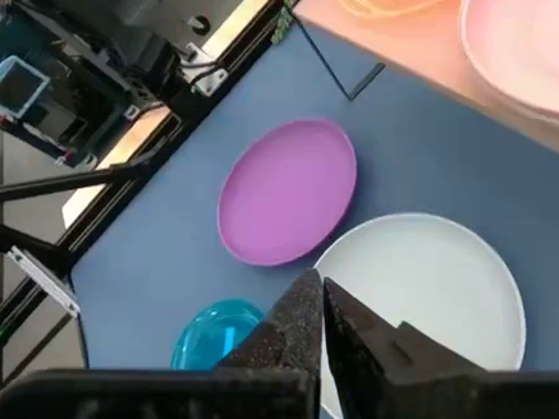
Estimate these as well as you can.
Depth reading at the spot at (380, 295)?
Maybe 15.5 inches.
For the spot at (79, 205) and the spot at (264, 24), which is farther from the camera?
The spot at (79, 205) lies farther out.
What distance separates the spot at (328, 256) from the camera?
I'd say 16.5 inches.
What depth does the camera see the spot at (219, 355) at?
Approximately 18.5 inches.
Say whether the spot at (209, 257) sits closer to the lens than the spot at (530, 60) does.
Nope
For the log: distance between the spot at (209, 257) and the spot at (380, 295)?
~9.8 inches
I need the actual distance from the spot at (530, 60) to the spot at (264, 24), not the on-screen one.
Best guess: 21.3 inches.
